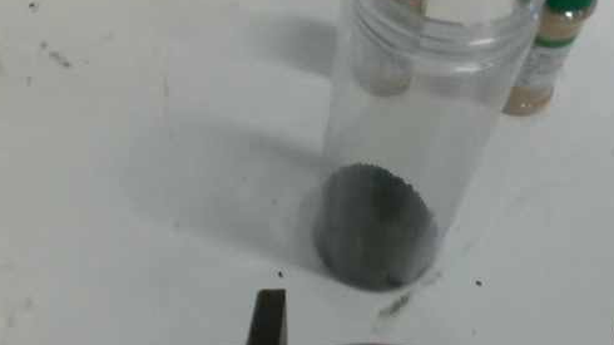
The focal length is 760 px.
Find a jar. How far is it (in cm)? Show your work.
Location: (402, 146)
Edges: (332, 89), (498, 115)
Size in pixels = sqrt((498 - 332)^2 + (115 - 89)^2) = 168 px
Actual size: about 6.1 cm
Depth = focal length * actual size / size in pixels = 760 * 6.1 / 168 = 27.6 cm
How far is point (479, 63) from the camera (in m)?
0.240
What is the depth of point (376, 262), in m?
0.346
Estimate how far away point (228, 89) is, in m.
0.423
